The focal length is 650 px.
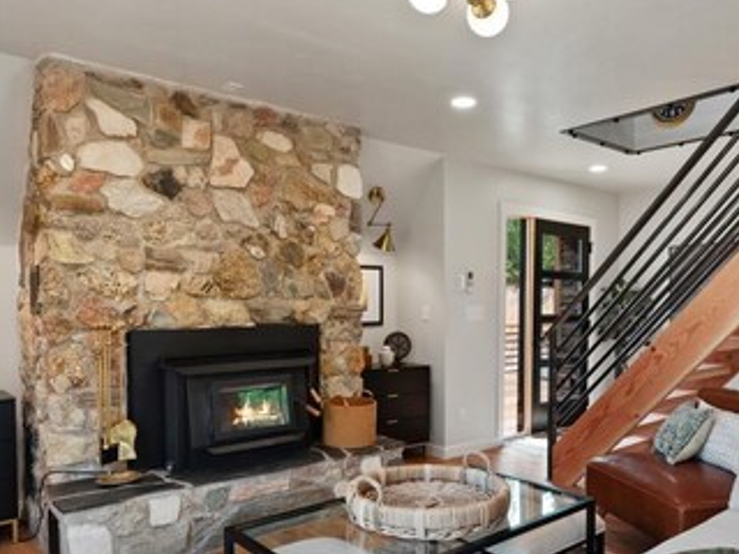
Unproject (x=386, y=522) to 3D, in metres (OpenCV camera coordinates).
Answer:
(0.07, 0.82, 2.13)

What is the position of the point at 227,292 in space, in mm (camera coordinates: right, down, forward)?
(-797, 95, 3878)

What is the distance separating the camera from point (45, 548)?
3.35m

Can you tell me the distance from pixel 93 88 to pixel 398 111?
1.63 meters

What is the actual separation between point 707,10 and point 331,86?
1.86 m

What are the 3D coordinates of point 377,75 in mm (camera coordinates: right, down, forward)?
(59, -1017, 3384)

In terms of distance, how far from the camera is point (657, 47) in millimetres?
2898

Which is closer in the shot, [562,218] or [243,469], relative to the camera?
[243,469]

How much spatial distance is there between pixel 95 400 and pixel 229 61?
183cm

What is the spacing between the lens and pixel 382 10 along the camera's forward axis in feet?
8.73

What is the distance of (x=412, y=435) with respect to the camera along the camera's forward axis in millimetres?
5047

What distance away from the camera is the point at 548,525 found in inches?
93.1

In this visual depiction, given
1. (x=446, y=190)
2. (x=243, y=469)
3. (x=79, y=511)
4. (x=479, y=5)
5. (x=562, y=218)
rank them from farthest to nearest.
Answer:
(x=562, y=218) → (x=446, y=190) → (x=243, y=469) → (x=79, y=511) → (x=479, y=5)

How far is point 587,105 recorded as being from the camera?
3706 mm

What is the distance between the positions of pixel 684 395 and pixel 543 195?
2443 mm

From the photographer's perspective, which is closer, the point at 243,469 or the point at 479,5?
the point at 479,5

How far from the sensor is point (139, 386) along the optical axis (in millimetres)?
3578

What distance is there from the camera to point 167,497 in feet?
10.5

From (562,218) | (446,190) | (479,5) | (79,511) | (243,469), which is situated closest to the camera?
(479,5)

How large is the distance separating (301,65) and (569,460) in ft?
9.21

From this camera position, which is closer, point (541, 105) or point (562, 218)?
point (541, 105)

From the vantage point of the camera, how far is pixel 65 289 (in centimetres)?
340

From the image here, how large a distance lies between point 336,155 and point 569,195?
2674mm
